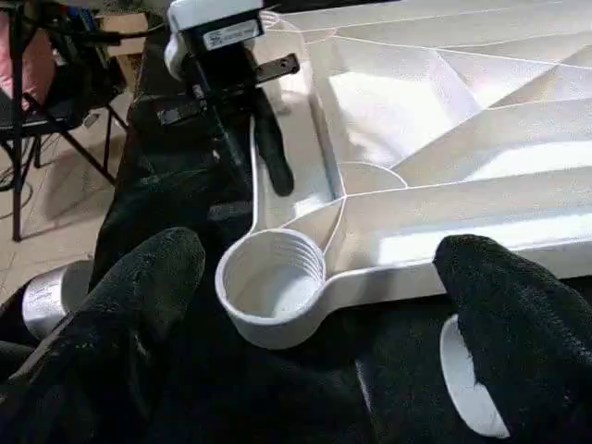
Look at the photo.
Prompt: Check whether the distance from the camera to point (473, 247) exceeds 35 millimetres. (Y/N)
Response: Y

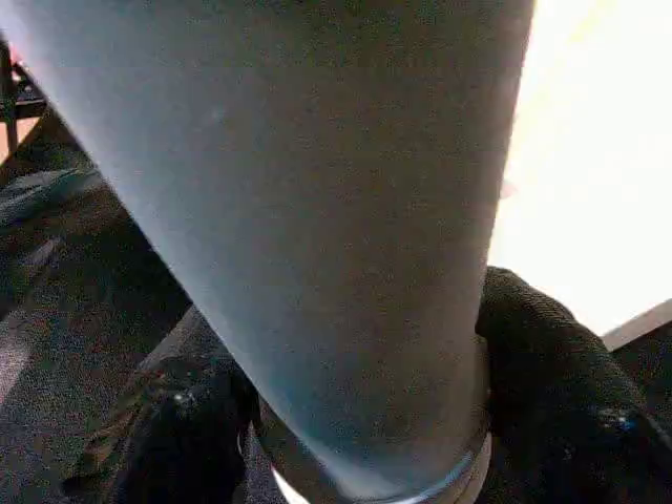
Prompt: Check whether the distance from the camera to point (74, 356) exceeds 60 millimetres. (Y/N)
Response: Y

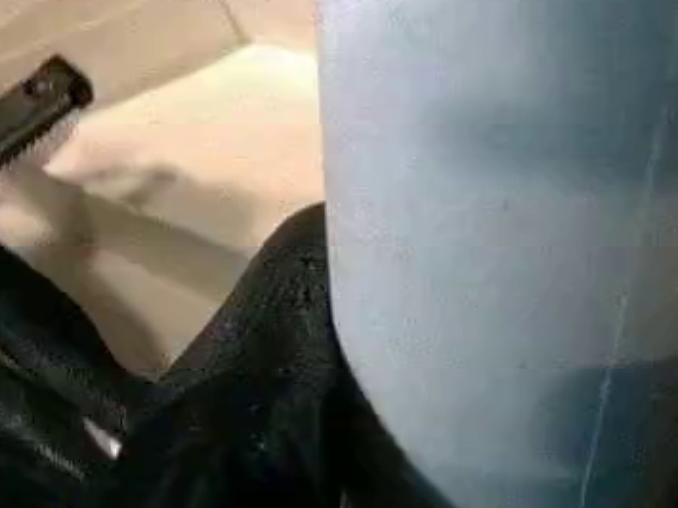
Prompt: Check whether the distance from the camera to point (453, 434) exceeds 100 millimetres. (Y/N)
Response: N

